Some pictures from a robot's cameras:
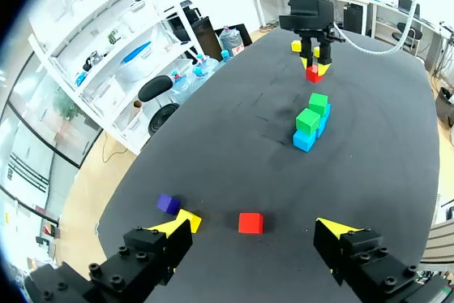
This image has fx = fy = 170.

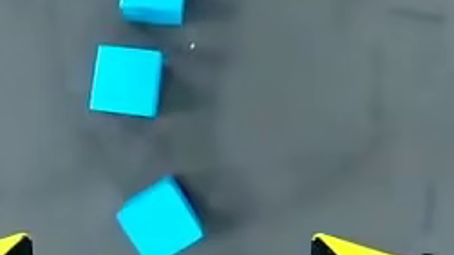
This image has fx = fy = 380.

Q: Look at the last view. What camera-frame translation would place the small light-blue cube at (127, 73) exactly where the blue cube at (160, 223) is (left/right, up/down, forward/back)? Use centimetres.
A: 1.5 centimetres to the right, 6.8 centimetres down, 0.4 centimetres back.
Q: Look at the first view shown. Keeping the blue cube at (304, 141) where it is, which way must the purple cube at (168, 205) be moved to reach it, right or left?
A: Right.
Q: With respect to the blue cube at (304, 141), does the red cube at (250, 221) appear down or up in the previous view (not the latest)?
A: Down.
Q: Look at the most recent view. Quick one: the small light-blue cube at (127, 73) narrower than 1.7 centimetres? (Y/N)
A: N.
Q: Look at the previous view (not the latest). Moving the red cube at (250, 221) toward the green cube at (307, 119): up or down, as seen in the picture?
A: Up.
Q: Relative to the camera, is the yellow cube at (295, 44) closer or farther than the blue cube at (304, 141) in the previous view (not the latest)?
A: Farther.
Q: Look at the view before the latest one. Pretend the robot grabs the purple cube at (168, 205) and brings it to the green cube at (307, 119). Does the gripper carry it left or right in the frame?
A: Right.
